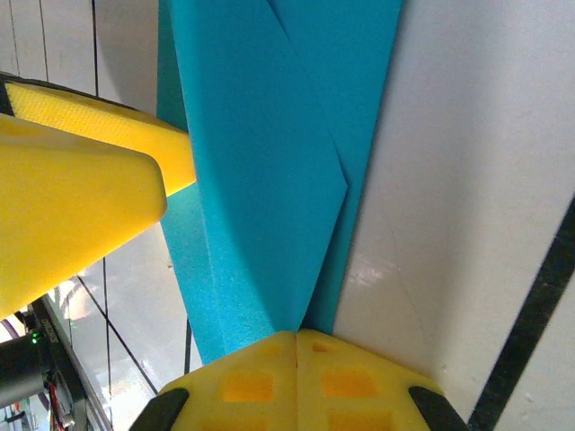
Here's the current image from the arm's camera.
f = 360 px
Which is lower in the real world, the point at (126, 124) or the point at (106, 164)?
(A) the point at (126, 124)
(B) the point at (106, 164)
A
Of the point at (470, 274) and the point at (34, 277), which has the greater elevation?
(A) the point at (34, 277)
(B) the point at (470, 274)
A
